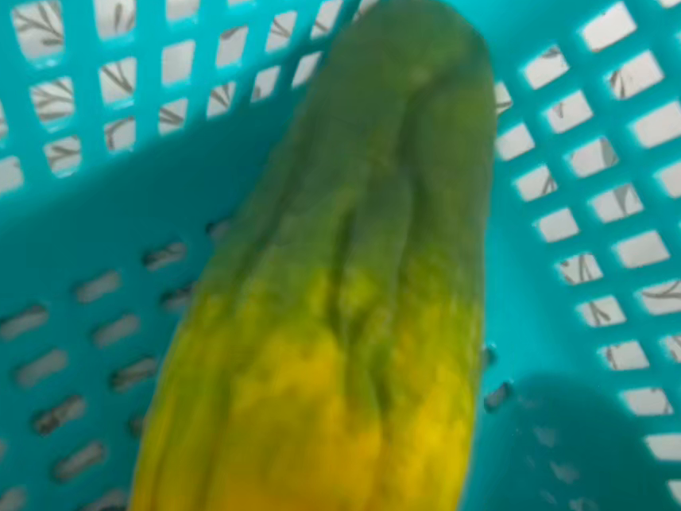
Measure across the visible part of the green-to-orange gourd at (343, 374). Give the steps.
True size ≈ 4.2 cm
Opposite edges: (176, 335), (474, 405)
Size in the image = sqrt((474 - 176)^2 + (405 - 335)^2) = 306 px
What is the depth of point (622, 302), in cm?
12.0
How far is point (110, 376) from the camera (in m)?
0.103
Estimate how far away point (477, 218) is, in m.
0.087
